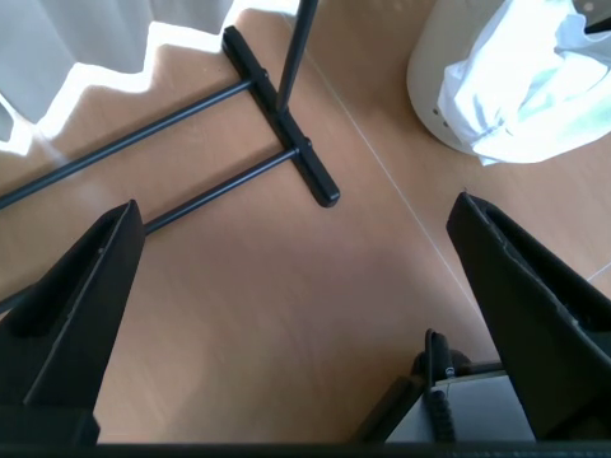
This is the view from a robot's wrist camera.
Q1. In three-dimensional space, how far apart are pixel (301, 437) and pixel (369, 196)?
A1. 449 millimetres

Q2. how far pixel (549, 181) from pixel (162, 213)
A2. 782 millimetres

Q3. the depth at pixel (369, 196)?
A3. 821 millimetres

Q4. In this image, is pixel (214, 383) over 1100 millimetres away from the camera? Answer yes or no.
A4. no

